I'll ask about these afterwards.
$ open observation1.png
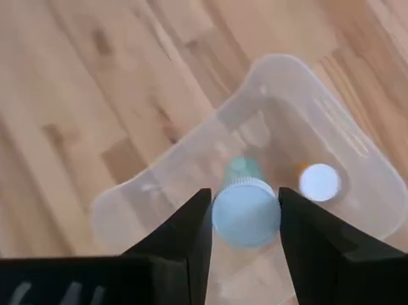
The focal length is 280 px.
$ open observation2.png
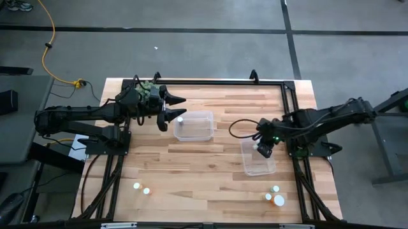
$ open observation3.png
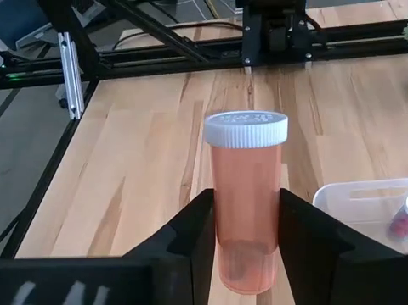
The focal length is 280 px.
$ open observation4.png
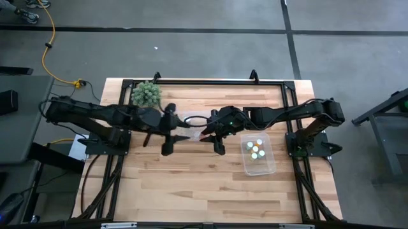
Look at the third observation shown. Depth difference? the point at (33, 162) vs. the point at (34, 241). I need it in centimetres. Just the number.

129.3

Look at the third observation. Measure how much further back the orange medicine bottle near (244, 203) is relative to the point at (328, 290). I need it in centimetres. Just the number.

2.9

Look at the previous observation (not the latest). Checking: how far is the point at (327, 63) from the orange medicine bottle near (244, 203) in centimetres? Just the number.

46.8

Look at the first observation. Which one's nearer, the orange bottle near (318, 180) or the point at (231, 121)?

orange bottle near (318, 180)

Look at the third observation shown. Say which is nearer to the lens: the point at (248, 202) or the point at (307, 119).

point at (248, 202)

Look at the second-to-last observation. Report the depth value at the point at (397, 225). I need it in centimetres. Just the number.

27.4

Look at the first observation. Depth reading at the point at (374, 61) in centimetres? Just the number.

23.1

